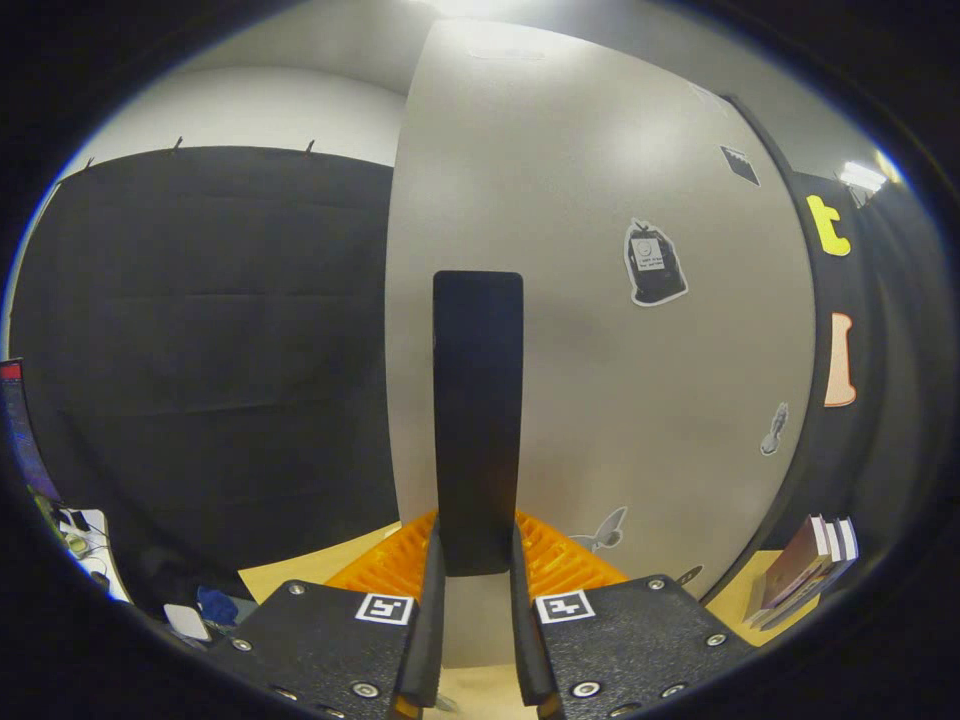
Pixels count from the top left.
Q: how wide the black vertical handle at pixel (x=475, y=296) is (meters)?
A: Around 0.028 m across.
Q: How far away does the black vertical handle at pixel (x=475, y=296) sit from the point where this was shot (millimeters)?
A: Around 100 mm.
